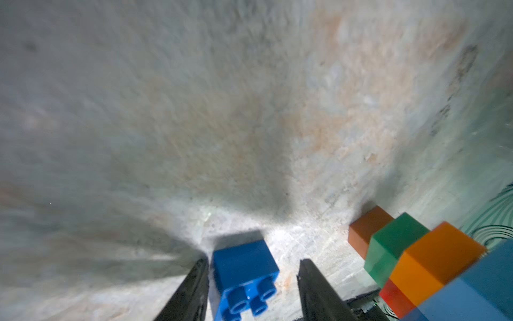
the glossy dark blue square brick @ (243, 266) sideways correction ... 0.5 centimeters to the left.
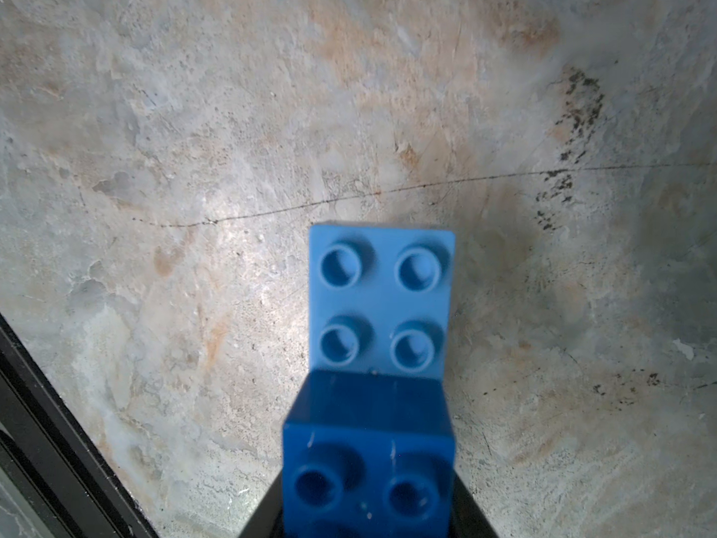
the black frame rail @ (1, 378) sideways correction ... 19.5 centimeters to the left.
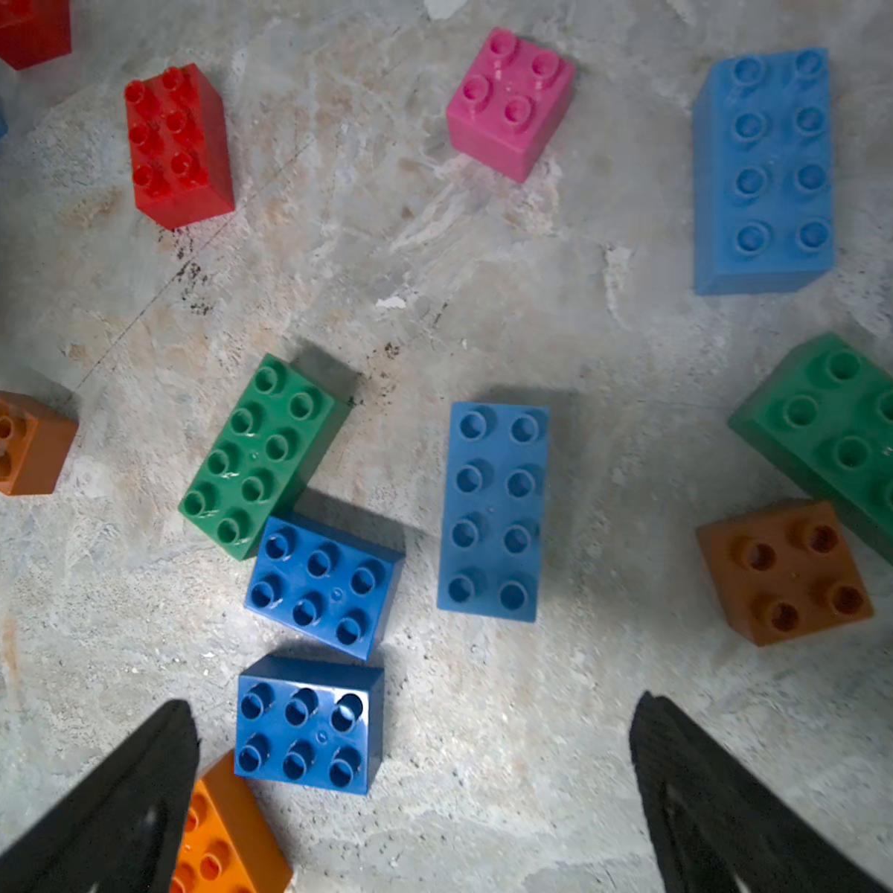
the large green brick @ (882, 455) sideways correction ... 13.7 centimeters to the right.
